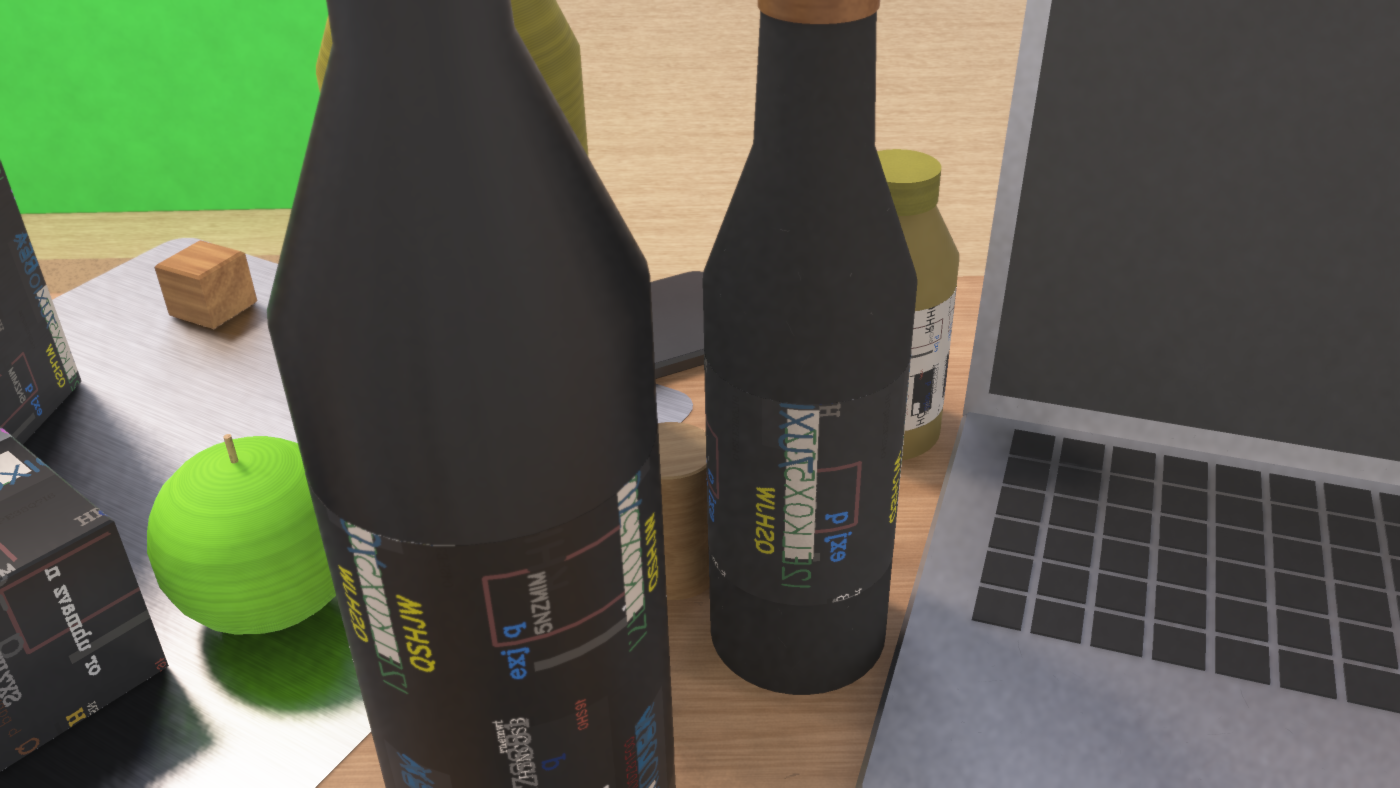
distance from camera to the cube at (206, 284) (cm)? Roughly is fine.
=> 58
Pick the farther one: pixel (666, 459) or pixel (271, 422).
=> pixel (271, 422)
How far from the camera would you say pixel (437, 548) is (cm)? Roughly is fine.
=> 24
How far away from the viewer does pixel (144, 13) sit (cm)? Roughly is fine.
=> 236
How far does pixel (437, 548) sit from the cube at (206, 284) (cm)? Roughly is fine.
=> 40
